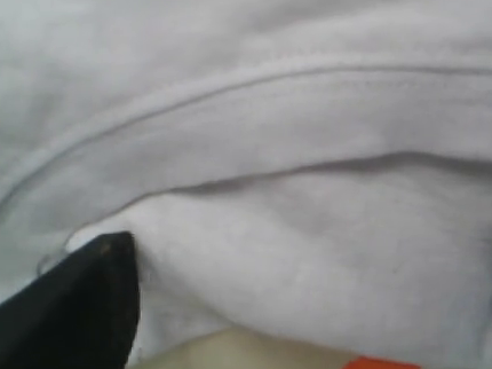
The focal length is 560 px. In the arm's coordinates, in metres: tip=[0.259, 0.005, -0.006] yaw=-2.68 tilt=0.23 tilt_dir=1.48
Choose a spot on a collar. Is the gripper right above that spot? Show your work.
Collar: at (326, 111)
Spot straight below the gripper: (320, 269)
Offset right in the picture ≈ -0.001 m
Offset up in the picture ≈ 0.035 m
Picture right, in the arm's axes = (cos(yaw), sin(yaw)) = (cos(-2.68), sin(-2.68)) = (-0.895, -0.445)
Picture up, in the arm's axes = (-sin(yaw), cos(yaw)) = (0.445, -0.895)
Move = offset right × picture right + offset up × picture up = -0.001 × (-0.895, -0.445) + 0.035 × (0.445, -0.895) = (0.016, -0.031) m
New position = tip + move = (0.259, 0.005) + (0.016, -0.031) = (0.275, -0.026) m
Distance to move = √(0.016² + (-0.031)²) = 0.035 m
Lined up (within 0.02 m)? 0.035 ≥ 0.02, so no
